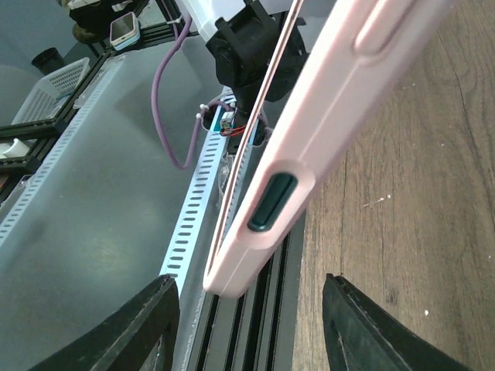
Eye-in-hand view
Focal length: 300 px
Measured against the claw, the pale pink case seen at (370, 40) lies right.
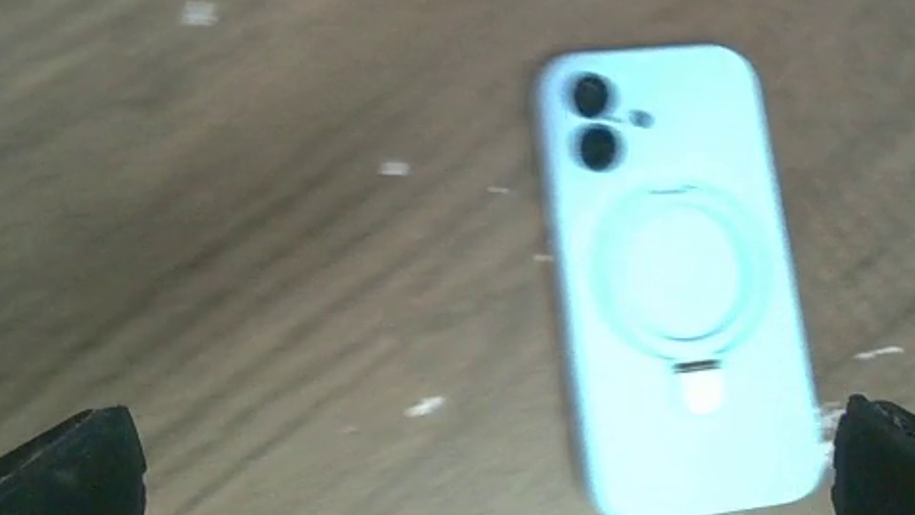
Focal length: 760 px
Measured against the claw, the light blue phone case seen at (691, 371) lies right.
